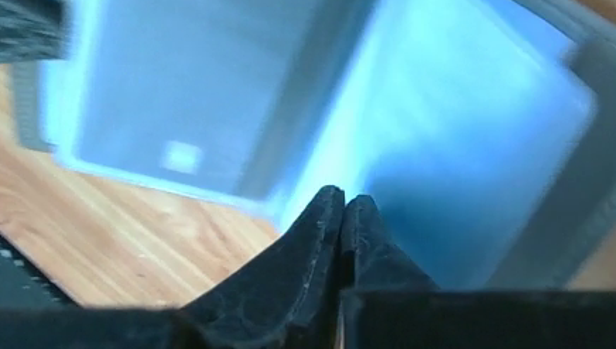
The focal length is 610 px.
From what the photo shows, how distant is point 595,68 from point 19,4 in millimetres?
124

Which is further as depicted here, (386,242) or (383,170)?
(383,170)

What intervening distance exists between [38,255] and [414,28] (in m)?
0.216

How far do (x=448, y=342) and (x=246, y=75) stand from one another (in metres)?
0.123

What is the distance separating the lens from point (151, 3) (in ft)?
0.443

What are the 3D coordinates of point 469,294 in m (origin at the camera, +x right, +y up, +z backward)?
(0.009, -0.007, -0.035)

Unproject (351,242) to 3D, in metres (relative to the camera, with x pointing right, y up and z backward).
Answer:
(0.008, -0.012, -0.108)

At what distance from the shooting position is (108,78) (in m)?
0.148

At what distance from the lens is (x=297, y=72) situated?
149mm

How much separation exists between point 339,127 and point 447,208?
0.040 metres

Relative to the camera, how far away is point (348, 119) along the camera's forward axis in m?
0.152

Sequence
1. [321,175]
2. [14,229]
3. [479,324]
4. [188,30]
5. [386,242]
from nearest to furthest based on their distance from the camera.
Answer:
[479,324] → [386,242] → [188,30] → [321,175] → [14,229]

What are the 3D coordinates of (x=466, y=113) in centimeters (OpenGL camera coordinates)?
(3.3, 1.2, -12.1)

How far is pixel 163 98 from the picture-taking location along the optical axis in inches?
6.00

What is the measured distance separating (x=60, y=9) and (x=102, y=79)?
18mm

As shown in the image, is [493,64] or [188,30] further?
[188,30]

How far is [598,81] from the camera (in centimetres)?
11.9

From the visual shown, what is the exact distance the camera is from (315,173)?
166 millimetres

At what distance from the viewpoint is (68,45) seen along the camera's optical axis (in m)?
0.145

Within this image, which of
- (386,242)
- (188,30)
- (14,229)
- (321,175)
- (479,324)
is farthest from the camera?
(14,229)

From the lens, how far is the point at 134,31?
0.139 metres

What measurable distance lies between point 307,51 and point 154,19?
0.116 feet

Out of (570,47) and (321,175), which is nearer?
(570,47)
